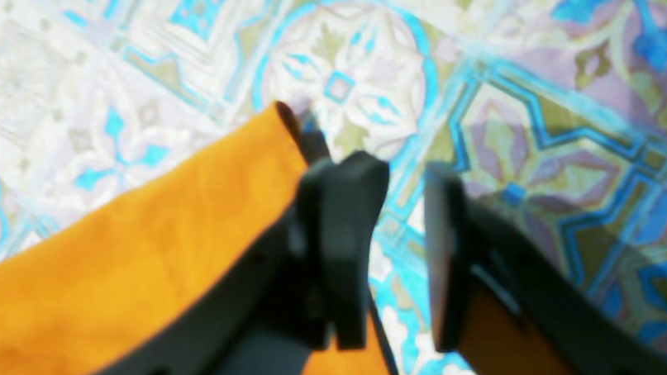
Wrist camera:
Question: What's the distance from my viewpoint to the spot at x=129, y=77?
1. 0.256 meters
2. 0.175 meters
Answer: 1

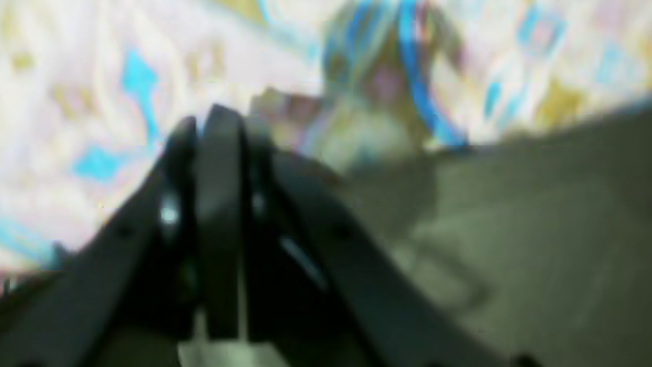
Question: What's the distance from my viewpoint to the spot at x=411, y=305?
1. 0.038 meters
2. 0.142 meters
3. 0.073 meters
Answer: 3

